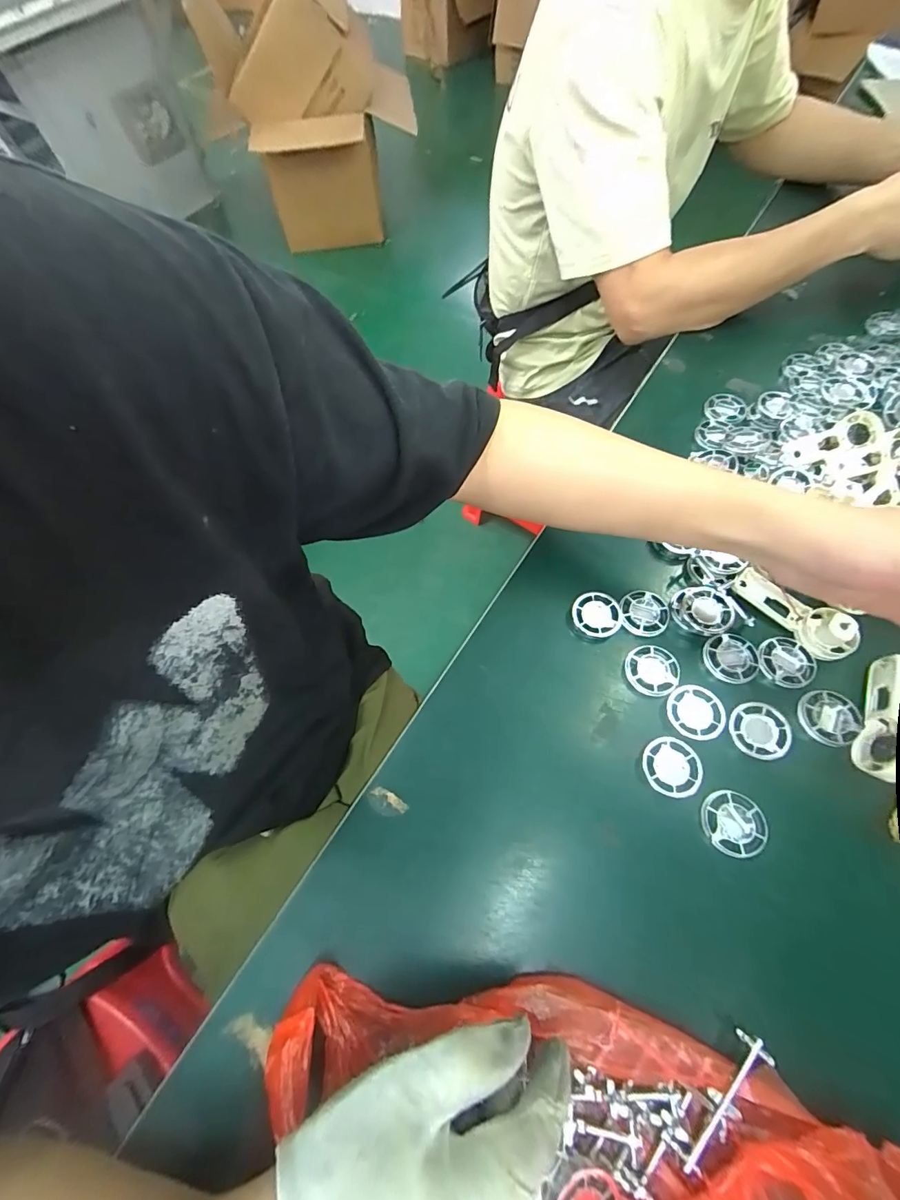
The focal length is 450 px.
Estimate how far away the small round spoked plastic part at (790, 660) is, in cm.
34.3
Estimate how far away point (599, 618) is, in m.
0.365
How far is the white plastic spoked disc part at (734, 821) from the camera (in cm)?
29.8
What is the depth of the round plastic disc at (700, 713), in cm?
32.9
